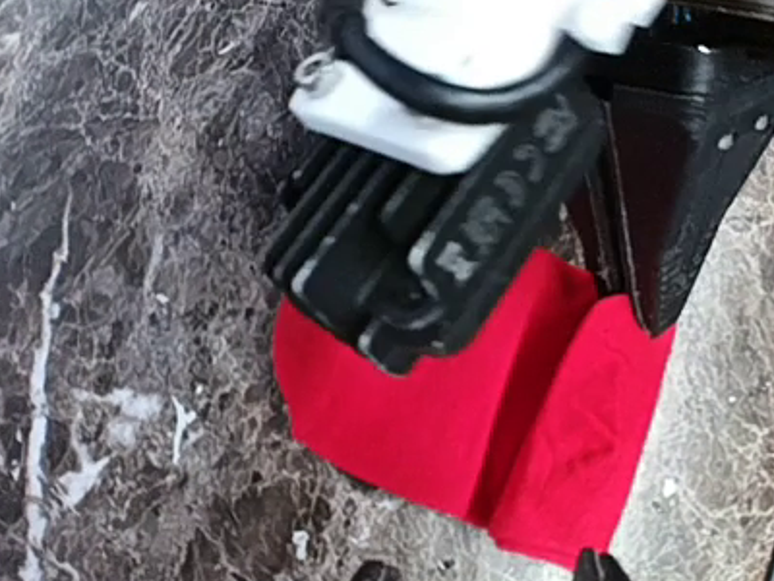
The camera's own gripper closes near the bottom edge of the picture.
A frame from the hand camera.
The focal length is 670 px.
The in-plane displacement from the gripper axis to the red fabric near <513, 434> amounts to 8 millimeters to the right and 33 millimeters down.
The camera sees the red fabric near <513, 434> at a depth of 170 millimeters.
